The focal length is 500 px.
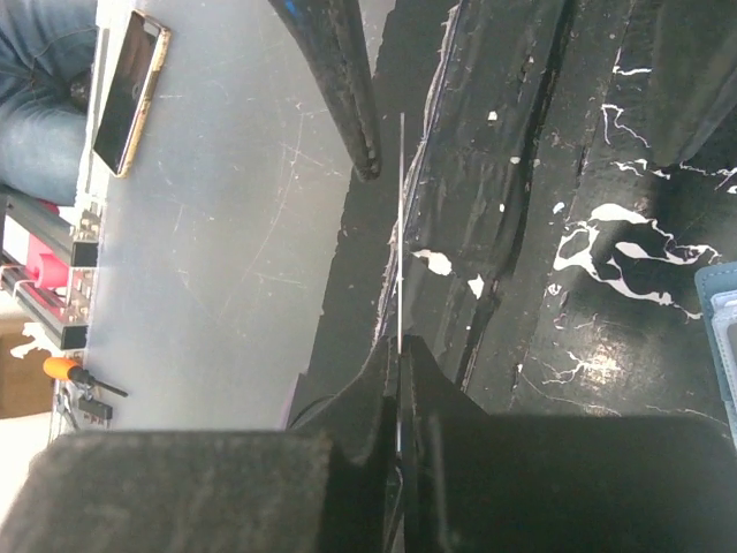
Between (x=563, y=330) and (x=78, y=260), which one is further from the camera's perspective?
(x=78, y=260)

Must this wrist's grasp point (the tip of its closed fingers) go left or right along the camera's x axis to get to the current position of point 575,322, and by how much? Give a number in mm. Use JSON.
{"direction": "right", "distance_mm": 101}

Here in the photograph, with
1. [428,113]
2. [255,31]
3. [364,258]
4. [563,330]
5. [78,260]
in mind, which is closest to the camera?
[563,330]

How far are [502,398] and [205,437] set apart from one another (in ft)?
0.859

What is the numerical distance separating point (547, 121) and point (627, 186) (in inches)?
2.21

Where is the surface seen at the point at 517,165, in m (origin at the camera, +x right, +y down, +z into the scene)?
(0.083, -0.061, 0.270)

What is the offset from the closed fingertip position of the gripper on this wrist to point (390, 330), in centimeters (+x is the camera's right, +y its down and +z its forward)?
(1.1, 1.6, 17.7)

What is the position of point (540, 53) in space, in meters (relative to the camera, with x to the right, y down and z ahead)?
(0.092, -0.119, 0.260)

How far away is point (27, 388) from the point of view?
1.830 m

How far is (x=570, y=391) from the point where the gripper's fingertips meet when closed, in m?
0.145

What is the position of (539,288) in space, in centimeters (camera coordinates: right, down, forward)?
(9.2, 0.7, 26.1)

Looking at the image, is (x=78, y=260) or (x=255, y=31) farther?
(x=78, y=260)

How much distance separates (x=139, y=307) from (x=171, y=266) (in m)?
0.079

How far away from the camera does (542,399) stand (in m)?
0.257

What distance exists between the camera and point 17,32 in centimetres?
78.9

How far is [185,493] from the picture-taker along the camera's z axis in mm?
32

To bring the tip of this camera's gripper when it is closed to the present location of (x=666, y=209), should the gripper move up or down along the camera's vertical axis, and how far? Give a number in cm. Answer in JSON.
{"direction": "up", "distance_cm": 5.0}

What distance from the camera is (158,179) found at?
20.82 inches

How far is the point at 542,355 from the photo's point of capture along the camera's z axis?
0.844ft

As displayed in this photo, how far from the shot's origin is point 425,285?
31.1cm

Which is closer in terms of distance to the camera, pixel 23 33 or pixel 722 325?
pixel 722 325

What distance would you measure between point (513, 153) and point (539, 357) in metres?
0.112

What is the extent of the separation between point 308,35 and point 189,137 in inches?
17.30

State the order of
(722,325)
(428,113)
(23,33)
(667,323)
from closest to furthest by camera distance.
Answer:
(722,325) < (667,323) < (428,113) < (23,33)

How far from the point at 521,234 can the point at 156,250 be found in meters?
0.400

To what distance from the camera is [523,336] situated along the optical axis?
0.874 feet

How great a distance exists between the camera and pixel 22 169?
751 mm
